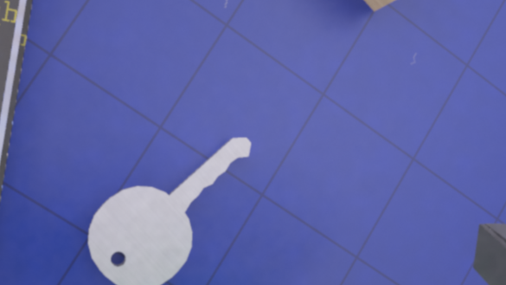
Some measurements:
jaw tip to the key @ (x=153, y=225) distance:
4.0cm
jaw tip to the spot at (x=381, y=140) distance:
7.8cm
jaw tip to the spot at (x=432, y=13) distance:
10.9cm
